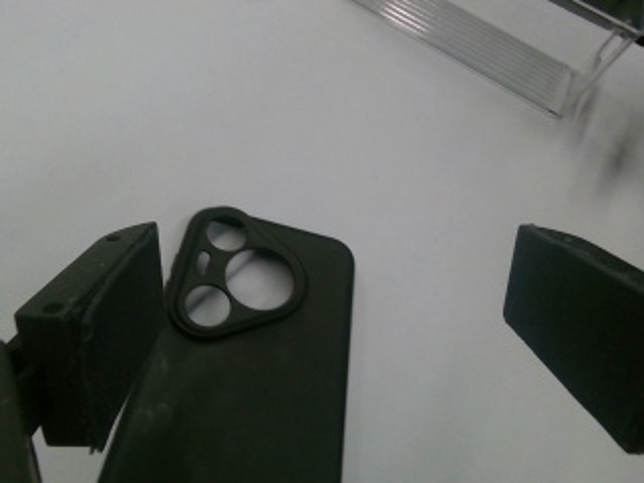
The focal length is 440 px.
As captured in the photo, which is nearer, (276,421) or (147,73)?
(276,421)

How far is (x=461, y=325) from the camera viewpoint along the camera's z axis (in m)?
0.214

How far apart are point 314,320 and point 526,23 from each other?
0.407 meters

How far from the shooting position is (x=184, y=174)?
0.216 metres

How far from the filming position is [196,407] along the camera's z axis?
14.7 cm

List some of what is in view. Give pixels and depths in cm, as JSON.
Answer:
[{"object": "black phone case", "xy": [252, 353], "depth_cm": 16.3}, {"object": "white table", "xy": [63, 121], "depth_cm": 21.1}]

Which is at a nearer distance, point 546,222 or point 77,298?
point 77,298

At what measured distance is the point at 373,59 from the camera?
1.067 feet

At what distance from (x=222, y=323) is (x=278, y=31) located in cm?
23.4

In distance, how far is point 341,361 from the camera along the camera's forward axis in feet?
0.565

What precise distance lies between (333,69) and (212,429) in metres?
0.246

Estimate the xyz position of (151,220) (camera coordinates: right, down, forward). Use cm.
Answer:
(-7.8, -1.0, 19.5)

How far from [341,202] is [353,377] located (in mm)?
94

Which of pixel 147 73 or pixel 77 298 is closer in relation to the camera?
pixel 77 298

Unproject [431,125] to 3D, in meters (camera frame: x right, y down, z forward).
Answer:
(0.073, -0.078, 0.299)

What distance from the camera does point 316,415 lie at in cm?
15.8

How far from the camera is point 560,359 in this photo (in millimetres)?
88

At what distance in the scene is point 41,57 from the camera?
0.230m
